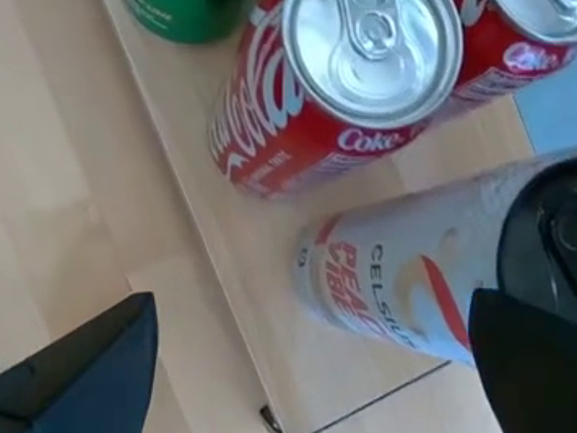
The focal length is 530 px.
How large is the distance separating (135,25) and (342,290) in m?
0.16

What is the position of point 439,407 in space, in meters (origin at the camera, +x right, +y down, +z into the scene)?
(0.094, 0.120, 0.329)

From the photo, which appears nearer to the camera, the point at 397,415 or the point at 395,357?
the point at 395,357

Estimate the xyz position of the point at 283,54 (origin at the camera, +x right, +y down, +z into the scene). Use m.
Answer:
(-0.002, -0.045, 0.149)

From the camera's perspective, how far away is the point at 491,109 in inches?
12.29

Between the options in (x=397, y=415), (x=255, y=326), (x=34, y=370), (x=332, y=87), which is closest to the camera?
(x=34, y=370)

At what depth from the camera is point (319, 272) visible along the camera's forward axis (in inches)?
8.73

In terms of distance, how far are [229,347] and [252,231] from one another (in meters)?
0.08

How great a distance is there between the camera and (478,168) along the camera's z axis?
30.4 centimetres

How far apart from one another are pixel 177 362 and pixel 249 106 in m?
0.17

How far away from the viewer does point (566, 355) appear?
3.08 inches

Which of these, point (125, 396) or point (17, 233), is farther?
point (17, 233)

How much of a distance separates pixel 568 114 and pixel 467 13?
4.900 ft

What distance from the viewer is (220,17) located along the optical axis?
23.7 cm

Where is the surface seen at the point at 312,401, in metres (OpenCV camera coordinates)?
(0.012, 0.092, 0.259)

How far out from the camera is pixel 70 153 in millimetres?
280

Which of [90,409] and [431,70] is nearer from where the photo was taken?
[90,409]

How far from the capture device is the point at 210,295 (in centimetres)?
29.5

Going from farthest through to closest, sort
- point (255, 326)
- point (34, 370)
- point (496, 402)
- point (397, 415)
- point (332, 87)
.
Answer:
point (397, 415) > point (255, 326) > point (332, 87) > point (496, 402) > point (34, 370)

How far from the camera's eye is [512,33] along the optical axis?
172 mm

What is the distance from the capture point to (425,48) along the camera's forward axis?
158mm

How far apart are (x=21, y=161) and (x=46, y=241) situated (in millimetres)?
44

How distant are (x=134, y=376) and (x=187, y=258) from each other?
0.21 metres
